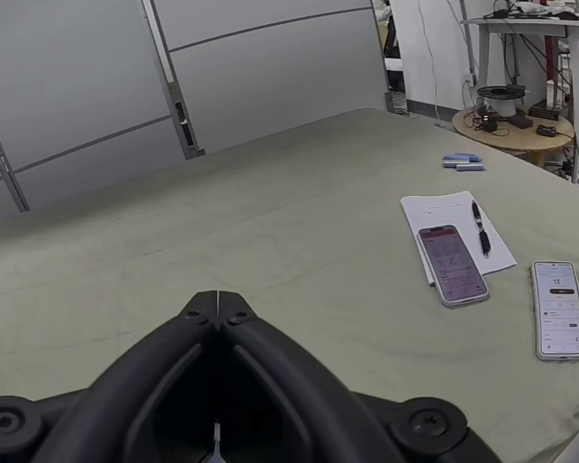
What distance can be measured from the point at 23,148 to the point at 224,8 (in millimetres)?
1269

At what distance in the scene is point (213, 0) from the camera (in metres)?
1.14

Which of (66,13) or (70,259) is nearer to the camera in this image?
(70,259)

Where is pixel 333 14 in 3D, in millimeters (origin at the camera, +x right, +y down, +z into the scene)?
(297, -1125, 1374)

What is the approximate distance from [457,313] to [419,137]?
64.1 cm

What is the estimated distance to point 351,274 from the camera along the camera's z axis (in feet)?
1.58

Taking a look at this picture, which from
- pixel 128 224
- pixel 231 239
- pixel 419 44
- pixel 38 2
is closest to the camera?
pixel 231 239

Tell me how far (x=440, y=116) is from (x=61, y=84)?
2.55 m

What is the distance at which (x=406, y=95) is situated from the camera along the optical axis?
243.1cm

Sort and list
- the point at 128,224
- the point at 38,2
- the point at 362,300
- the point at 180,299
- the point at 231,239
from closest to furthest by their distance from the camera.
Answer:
the point at 362,300, the point at 180,299, the point at 231,239, the point at 128,224, the point at 38,2

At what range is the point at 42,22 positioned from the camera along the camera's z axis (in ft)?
2.86

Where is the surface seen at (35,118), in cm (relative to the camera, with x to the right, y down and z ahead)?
(-123.2, -51.7, 107.7)

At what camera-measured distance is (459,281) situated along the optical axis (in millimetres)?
415

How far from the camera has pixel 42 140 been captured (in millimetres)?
1145

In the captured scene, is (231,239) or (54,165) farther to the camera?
(54,165)

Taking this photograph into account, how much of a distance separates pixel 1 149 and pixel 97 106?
61.5 centimetres

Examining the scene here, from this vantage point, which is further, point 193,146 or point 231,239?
point 193,146

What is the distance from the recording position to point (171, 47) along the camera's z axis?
117.7 cm

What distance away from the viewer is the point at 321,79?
152.2cm

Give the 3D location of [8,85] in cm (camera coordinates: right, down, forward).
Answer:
(-134.9, -66.6, 93.9)

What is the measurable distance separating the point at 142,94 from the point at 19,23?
0.77 meters

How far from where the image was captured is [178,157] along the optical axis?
1.45 m

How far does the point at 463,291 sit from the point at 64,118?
64.42 inches
